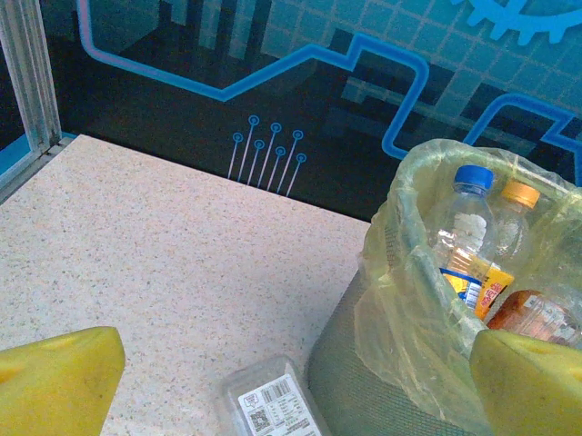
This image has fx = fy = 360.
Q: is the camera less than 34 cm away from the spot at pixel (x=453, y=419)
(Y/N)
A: Y
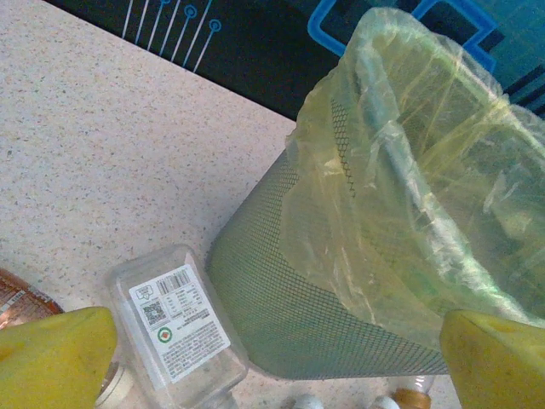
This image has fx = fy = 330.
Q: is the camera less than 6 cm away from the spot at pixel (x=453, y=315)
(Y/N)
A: N
